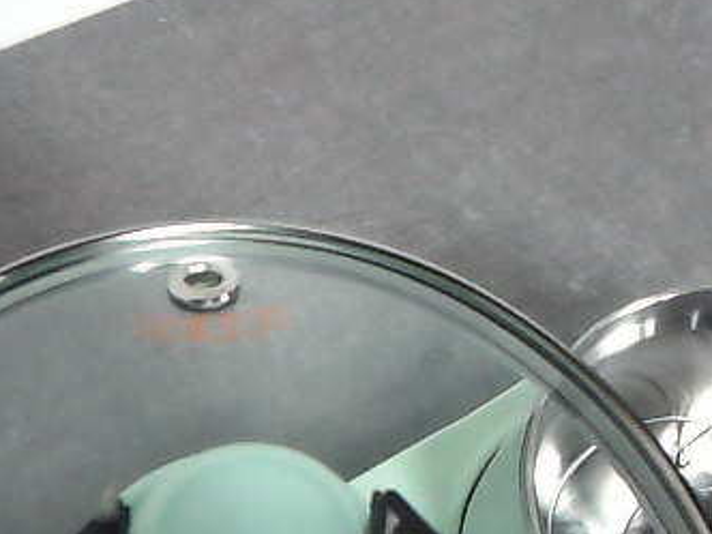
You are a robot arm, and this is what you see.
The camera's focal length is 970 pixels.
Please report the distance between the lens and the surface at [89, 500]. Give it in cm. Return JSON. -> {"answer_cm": 16.4}
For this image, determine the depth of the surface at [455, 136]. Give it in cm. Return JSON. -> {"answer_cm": 54.2}
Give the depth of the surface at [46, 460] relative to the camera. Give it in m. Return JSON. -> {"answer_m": 0.163}
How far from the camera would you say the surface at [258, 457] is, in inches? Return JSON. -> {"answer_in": 4.5}
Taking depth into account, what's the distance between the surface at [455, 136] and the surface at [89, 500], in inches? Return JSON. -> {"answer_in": 16.0}
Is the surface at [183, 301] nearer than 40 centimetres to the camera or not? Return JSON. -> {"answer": true}
